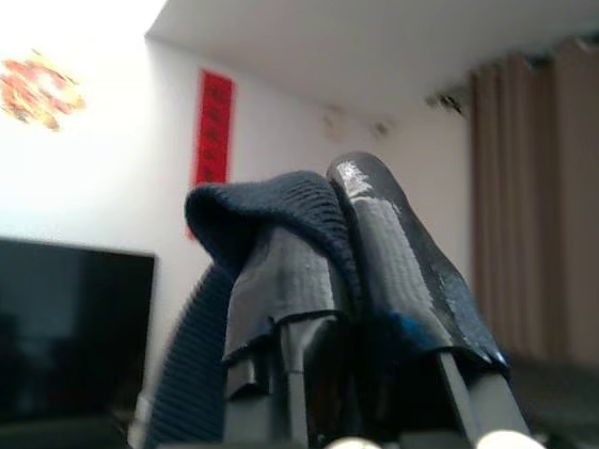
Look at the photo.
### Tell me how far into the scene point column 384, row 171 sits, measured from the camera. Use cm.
9.1

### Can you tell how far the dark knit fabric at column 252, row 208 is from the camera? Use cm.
6.3

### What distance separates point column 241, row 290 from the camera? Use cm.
6.1

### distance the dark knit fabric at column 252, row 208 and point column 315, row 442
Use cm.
3.6

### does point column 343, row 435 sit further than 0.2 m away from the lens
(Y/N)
N

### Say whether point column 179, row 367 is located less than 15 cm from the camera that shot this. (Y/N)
Y

